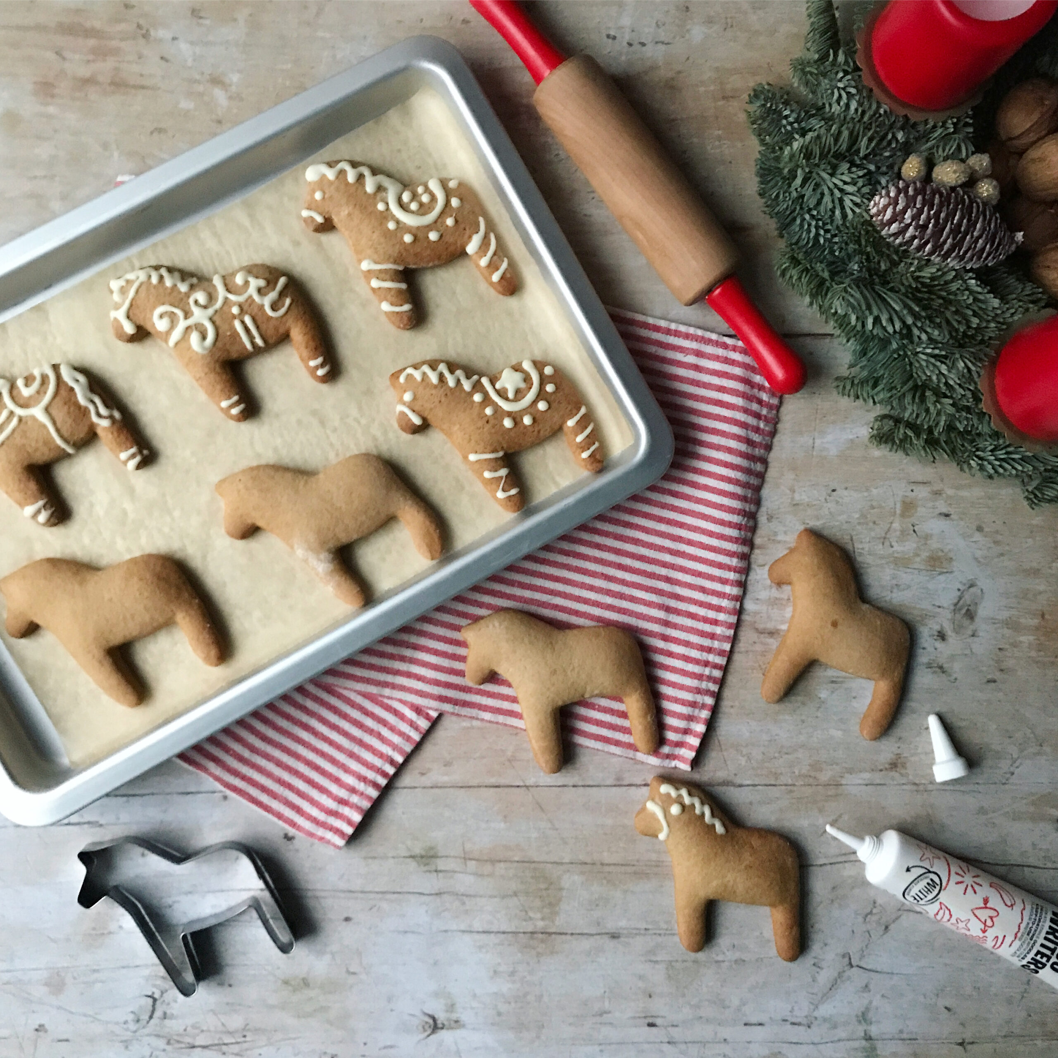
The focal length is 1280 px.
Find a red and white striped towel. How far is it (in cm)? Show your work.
Pixel: (560, 585)
Edge pixels: (272, 813), (775, 420)
Size in pixels = √((775 - 272)² + (813 - 420)²) = 638 px
Real size ≈ 26.8 cm
Depth = focal length × real size / size in pixels = 1280 × 26.8 / 638 = 53.8 cm
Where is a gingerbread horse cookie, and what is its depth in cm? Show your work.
Pixel: (327, 513)
Edge pixels: (221, 499), (439, 526)
Size in pixels = √((439 - 221)² + (526 - 499)²) = 220 px
Real size ≈ 8.6 cm
Depth = focal length × real size / size in pixels = 1280 × 8.6 / 220 = 50.0 cm
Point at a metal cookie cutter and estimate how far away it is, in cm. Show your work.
Pixel: (181, 895)
Edge pixels: (86, 874), (284, 916)
Size in pixels = √((284 - 86)² + (916 - 874)²) = 202 px
Real size ≈ 8.5 cm
Depth = focal length × real size / size in pixels = 1280 × 8.5 / 202 = 53.9 cm
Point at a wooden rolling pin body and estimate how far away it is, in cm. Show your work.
Pixel: (637, 178)
Edge pixels: (556, 68), (715, 286)
Size in pixels = √((715 - 556)² + (286 - 68)²) = 270 px
Real size ≈ 10.7 cm
Depth = focal length × real size / size in pixels = 1280 × 10.7 / 270 = 50.7 cm
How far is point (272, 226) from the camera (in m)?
0.515
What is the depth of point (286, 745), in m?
0.533
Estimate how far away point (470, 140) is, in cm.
51.6
